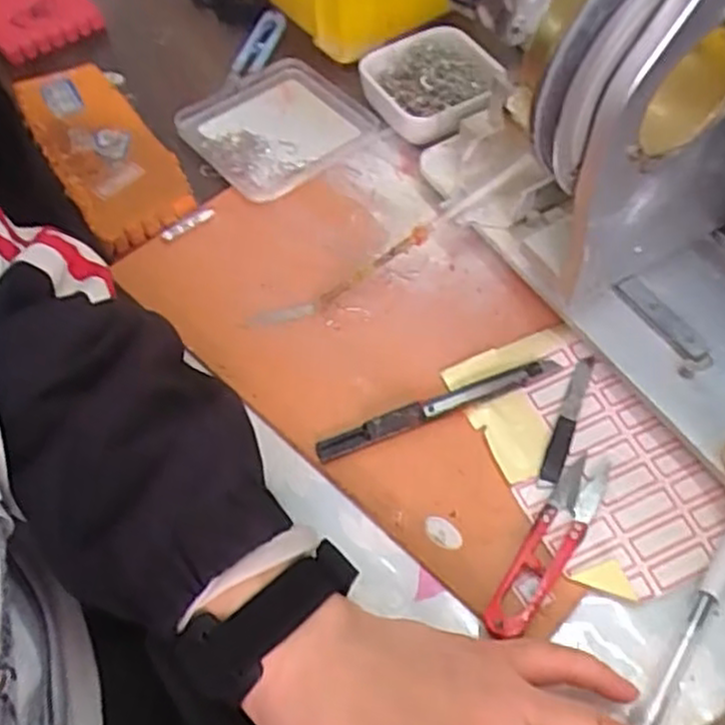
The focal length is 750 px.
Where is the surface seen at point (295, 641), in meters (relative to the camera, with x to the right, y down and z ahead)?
(-0.027, 0.112, 0.300)

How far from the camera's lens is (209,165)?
19.88 inches

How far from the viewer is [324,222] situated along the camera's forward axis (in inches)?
18.71

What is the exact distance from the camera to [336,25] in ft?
1.873

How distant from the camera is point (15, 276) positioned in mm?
329

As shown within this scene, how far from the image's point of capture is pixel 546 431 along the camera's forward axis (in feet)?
1.278

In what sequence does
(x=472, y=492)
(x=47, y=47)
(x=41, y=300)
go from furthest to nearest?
(x=47, y=47) > (x=472, y=492) > (x=41, y=300)

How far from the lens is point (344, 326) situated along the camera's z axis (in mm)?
433

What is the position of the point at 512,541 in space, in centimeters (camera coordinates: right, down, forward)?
(7.1, 8.5, 35.8)

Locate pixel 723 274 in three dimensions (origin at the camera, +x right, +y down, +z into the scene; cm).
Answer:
(20.2, -4.9, 42.5)

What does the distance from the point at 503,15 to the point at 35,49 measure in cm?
36.9

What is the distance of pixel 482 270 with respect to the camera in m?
0.453

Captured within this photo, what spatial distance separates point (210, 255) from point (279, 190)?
6.5 cm

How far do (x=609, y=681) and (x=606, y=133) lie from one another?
0.741ft

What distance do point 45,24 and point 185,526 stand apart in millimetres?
466

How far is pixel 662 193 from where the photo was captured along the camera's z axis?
1.193ft

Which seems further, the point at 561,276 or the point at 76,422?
the point at 561,276

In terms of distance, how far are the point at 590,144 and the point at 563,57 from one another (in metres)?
0.043

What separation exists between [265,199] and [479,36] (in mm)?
191

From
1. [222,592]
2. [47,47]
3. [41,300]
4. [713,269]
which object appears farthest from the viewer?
[47,47]

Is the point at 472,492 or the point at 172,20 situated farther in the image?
the point at 172,20

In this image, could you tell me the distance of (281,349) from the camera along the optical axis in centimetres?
42.5

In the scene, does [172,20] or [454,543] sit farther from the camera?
[172,20]
